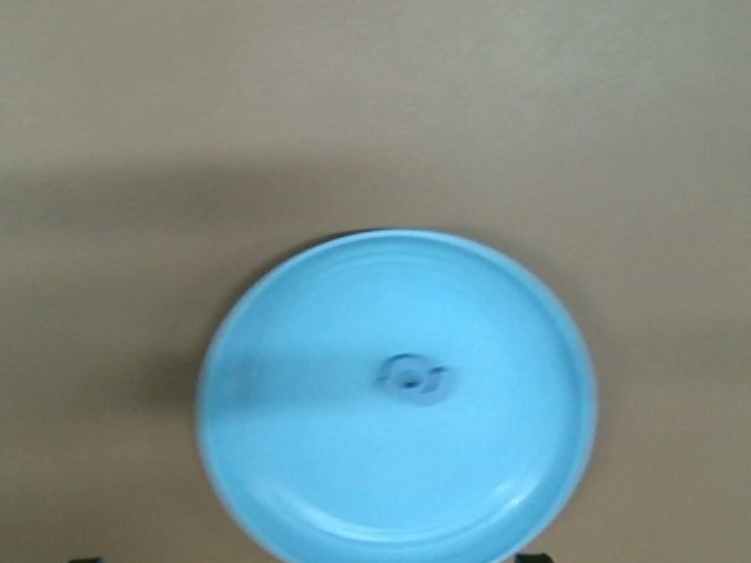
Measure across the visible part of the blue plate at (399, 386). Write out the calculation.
True size ≈ 19.9 cm
Opposite edges: (197, 410), (594, 410)
Apparent size = 594 − 197 = 397 px
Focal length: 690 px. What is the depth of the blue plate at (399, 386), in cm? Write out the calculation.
Depth = focal length × true size ÷ apparent size = 690 × 19.9 ÷ 397 = 34.6 cm
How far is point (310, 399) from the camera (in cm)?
36.6
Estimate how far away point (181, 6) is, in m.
0.319
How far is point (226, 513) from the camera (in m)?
0.392
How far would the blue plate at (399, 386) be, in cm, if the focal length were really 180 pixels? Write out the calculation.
Depth = focal length × true size ÷ apparent size = 180 × 19.9 ÷ 397 = 9.0 cm
